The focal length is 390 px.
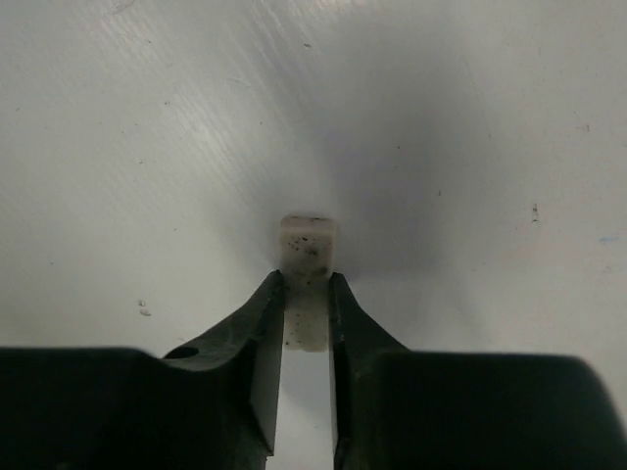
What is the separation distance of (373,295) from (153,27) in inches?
4.64

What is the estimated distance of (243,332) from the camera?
87 millimetres

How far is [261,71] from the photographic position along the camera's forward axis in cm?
11.8

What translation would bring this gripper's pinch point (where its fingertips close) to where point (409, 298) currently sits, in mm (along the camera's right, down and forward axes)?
(40, 7, 1)

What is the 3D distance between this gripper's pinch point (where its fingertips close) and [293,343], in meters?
0.026

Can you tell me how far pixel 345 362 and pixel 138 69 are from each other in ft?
0.395

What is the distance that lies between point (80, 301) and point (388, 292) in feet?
0.430

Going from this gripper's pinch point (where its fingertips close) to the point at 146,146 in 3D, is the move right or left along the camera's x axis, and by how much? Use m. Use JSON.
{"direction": "left", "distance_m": 0.055}

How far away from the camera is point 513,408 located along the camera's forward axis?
31mm

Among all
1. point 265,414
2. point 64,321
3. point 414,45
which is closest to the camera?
point 265,414

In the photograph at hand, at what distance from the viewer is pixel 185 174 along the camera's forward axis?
0.135m

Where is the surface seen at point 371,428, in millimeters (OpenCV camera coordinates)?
(4, 18, 34)

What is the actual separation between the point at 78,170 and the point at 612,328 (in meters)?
0.211

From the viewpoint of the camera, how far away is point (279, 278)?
136 millimetres

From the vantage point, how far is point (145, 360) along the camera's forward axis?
1.41 inches

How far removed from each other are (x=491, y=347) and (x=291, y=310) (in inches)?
3.33

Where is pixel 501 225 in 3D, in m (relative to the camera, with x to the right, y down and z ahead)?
(0.063, -0.002, 0.134)

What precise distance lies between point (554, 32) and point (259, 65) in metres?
0.086

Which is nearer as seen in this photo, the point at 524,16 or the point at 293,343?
the point at 524,16

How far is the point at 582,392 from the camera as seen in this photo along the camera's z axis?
32mm

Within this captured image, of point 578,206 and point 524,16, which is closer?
point 524,16

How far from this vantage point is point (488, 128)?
0.395 ft

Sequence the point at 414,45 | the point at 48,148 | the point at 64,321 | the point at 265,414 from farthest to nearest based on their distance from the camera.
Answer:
the point at 64,321 > the point at 48,148 > the point at 414,45 > the point at 265,414

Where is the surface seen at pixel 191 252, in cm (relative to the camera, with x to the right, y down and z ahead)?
(-5.1, 0.8, 14.9)

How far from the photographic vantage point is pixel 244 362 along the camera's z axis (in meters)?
0.070

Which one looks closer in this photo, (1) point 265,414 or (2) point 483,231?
(1) point 265,414

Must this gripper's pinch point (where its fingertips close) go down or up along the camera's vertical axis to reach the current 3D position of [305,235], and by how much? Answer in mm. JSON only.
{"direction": "up", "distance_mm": 18}
